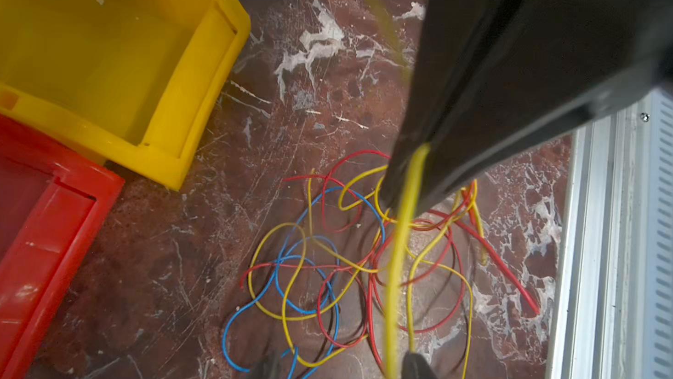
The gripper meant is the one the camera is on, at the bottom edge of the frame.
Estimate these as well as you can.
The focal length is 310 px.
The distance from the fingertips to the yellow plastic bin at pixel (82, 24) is two hundred sixty-three millimetres.
